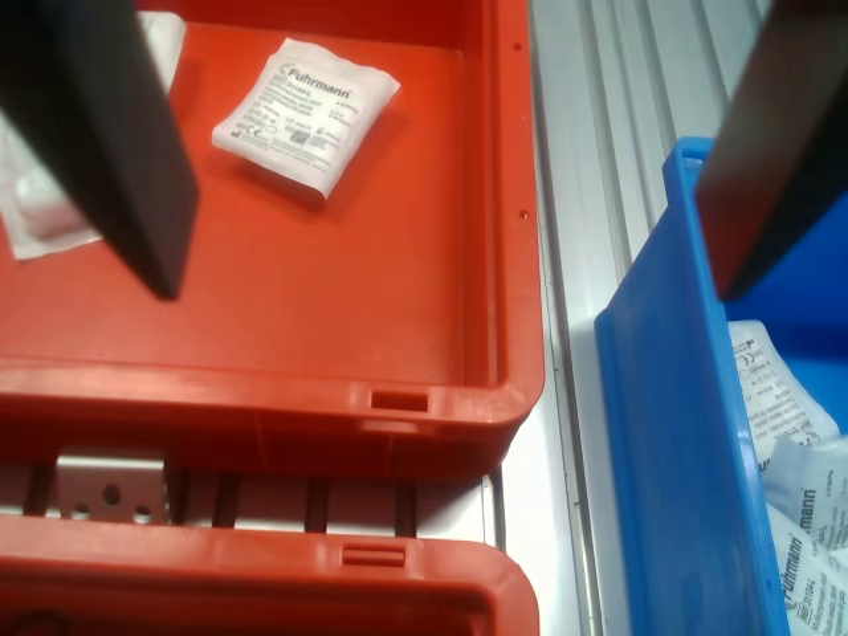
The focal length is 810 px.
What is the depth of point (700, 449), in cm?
29.3
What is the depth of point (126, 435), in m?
0.319
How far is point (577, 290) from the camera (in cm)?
43.1
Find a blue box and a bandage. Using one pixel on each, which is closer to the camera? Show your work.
Blue box: at (663, 437), depth ~ 32.9 cm
Bandage: at (306, 113), depth ~ 43.1 cm
Compare the depths: 32.9 < 43.1
Closer: blue box
